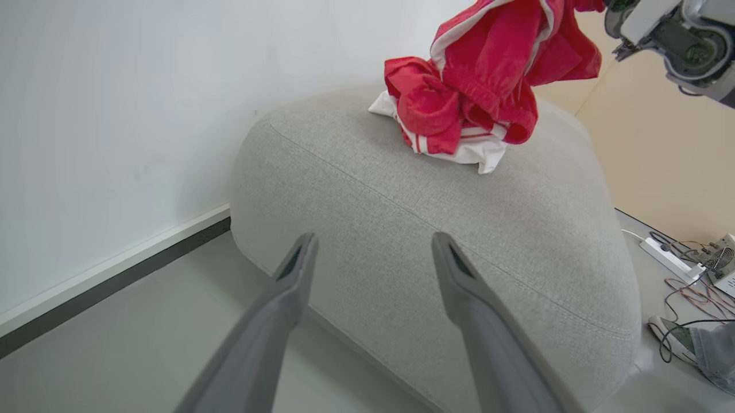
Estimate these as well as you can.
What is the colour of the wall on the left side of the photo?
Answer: White
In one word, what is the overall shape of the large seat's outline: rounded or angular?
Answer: Rounded
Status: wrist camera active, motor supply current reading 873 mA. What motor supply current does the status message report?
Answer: The status message reports a motor supply current of 873 mA.
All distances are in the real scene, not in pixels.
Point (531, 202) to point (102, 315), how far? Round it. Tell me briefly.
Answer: 64 centimeters or so.
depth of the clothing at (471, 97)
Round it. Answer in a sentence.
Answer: The clothing at (471, 97) sits about 29 centimeters away.
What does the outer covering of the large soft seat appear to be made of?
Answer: Woven fabric
